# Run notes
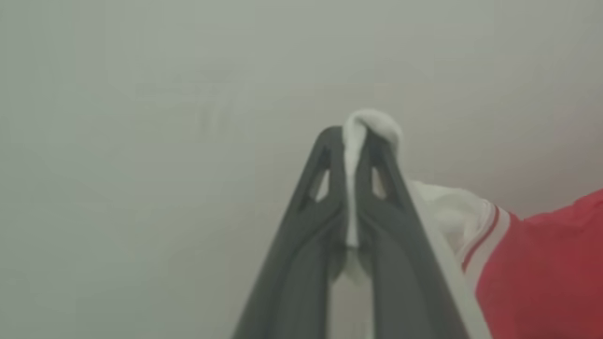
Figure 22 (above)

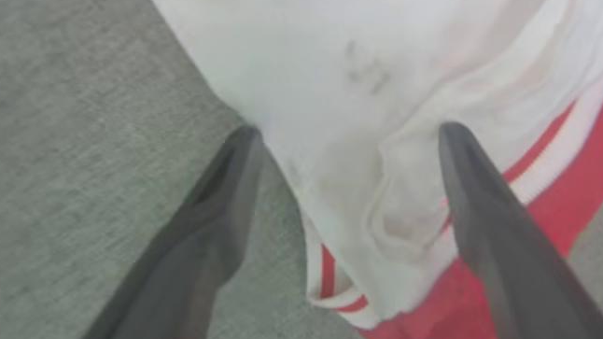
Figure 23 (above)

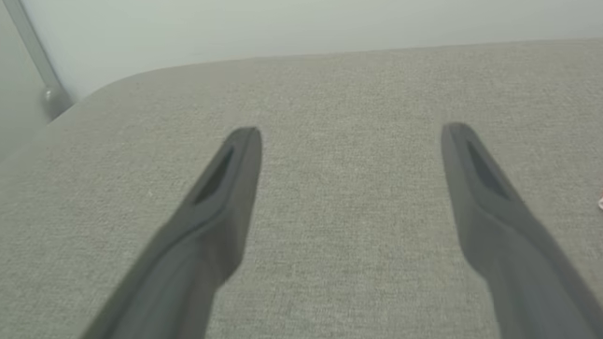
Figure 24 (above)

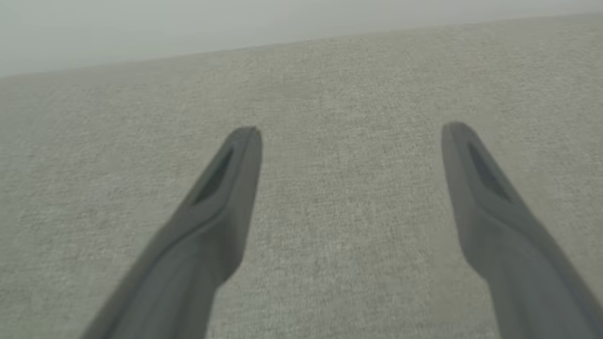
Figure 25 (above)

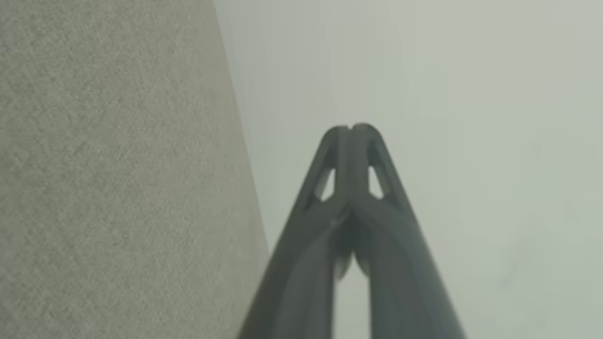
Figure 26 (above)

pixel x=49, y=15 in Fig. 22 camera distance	28 cm
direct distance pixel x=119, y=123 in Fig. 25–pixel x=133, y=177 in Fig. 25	7 cm
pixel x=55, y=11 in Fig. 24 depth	81 cm
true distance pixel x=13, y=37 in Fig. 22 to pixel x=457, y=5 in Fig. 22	32 cm
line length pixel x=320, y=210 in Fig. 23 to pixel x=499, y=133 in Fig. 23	5 cm
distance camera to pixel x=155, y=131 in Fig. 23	13 cm
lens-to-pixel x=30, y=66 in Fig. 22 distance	30 cm
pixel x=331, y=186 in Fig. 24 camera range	31 cm
